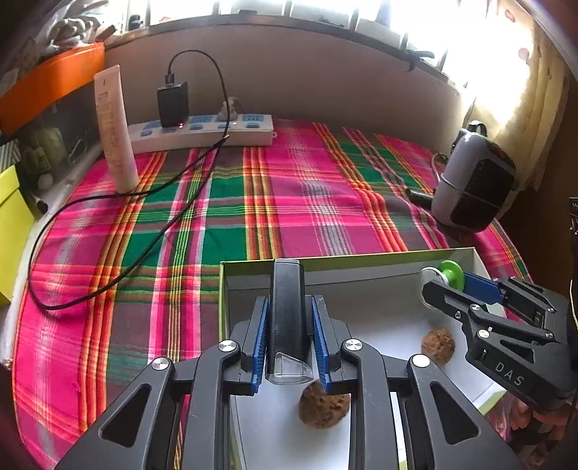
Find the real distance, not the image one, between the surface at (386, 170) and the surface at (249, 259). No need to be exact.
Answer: I'd say 10 in.
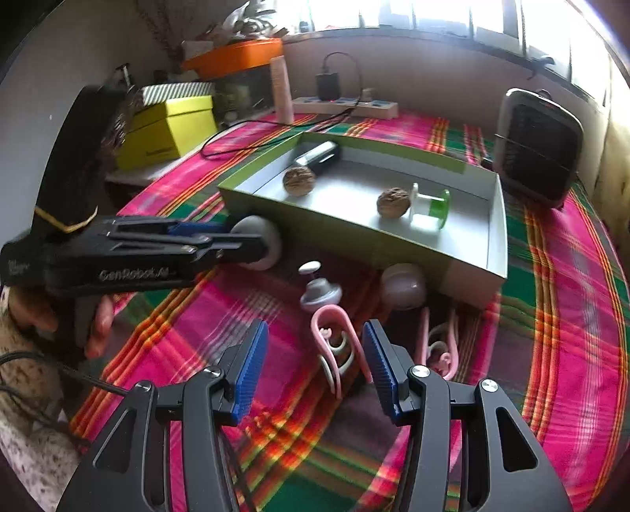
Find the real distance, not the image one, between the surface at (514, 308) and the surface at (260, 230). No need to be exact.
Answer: I'd say 8 in.
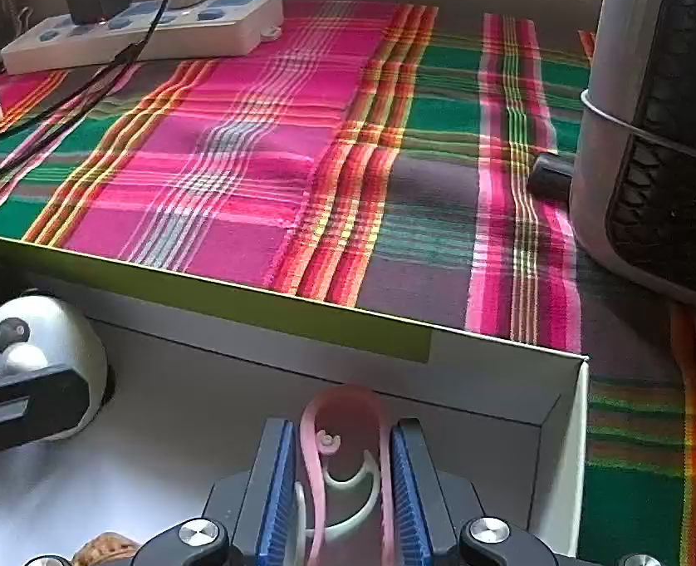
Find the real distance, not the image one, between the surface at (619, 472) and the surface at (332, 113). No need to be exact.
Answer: I'd say 8 in.
